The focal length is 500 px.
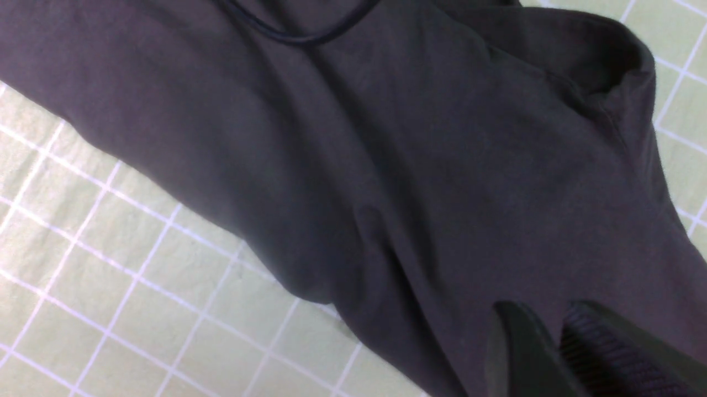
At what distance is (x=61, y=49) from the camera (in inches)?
12.60

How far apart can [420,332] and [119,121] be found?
22.1cm

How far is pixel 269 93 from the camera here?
1.011 feet

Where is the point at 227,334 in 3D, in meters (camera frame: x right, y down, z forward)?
(-0.085, 0.079, 0.311)

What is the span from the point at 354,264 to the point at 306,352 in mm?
72

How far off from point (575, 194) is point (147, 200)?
265 mm

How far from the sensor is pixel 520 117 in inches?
12.03

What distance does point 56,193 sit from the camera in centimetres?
32.4

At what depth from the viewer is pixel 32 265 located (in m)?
0.322

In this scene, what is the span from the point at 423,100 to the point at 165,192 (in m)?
0.172

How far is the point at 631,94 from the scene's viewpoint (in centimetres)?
29.4

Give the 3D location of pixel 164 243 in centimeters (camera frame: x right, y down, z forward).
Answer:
(-12.6, 2.3, 31.8)

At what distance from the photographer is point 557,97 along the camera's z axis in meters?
0.305

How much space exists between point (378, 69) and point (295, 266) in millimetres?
132

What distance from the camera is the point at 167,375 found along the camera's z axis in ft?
1.024

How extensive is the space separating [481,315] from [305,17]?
210mm

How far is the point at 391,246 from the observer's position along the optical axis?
27.8 cm

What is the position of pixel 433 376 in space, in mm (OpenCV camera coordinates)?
(40, 96, 286)
